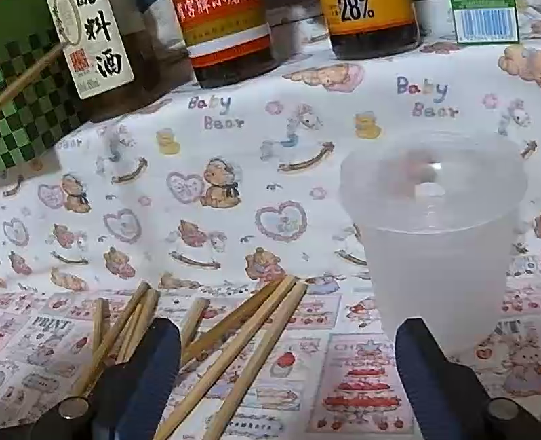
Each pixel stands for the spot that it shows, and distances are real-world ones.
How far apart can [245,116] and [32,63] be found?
18.3cm

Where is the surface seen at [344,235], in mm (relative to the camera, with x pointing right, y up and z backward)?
(52, -11, -286)

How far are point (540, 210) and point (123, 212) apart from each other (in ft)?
1.013

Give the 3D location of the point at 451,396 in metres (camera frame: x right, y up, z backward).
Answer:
(0.039, -0.038, -0.078)

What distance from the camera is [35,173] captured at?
1.020 feet

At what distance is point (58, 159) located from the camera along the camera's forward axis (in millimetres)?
301

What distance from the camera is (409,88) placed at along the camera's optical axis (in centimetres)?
22.2

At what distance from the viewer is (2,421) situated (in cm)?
23.4

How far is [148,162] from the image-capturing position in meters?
0.287

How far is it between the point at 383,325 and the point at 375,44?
170 mm

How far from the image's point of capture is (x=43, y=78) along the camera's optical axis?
28.6 centimetres

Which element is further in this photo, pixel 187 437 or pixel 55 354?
pixel 55 354

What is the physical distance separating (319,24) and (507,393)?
0.301 metres

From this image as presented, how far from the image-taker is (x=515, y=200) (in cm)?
15.9

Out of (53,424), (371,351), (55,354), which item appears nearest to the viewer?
(53,424)

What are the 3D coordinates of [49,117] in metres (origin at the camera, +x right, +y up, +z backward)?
(-0.178, 0.081, -0.294)

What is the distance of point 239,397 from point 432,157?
18.0 cm

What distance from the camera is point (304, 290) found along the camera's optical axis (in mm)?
294

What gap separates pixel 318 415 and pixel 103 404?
0.485ft

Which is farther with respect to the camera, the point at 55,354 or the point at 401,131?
the point at 55,354

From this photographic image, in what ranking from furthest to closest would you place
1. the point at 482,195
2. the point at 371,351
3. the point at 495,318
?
the point at 371,351
the point at 495,318
the point at 482,195

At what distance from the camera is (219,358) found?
248mm

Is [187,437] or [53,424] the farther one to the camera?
[187,437]
